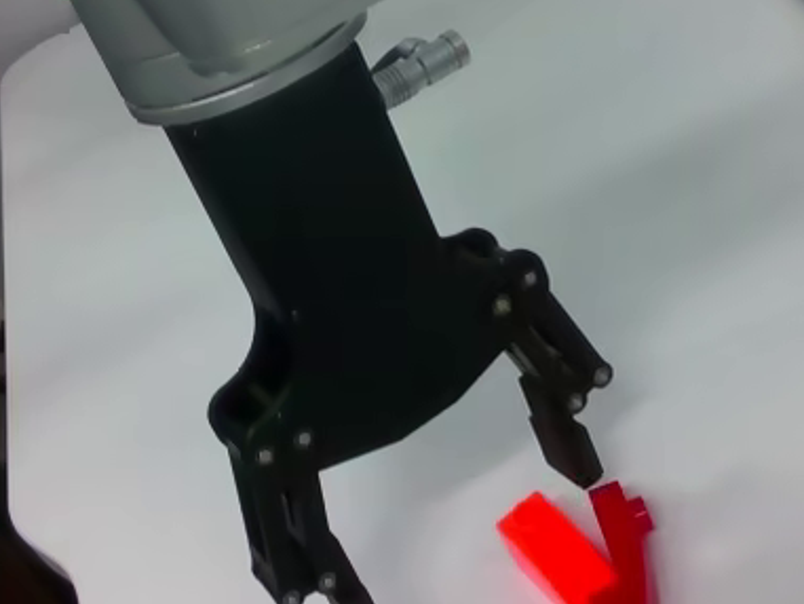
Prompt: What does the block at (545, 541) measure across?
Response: Roughly 0.017m.

